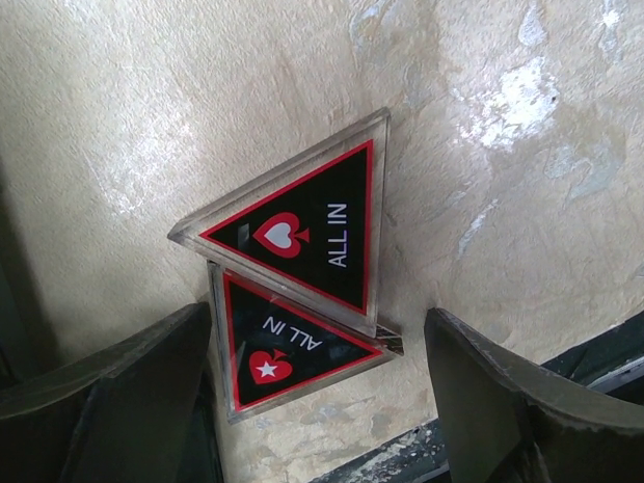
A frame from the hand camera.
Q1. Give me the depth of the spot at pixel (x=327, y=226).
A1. 12.9cm

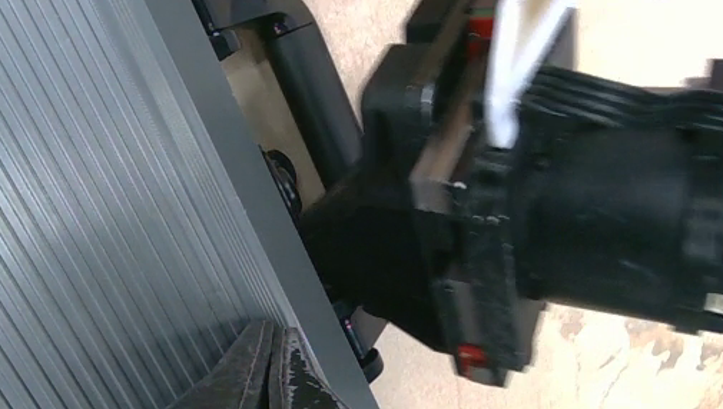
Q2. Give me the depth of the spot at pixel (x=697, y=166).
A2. 13.0cm

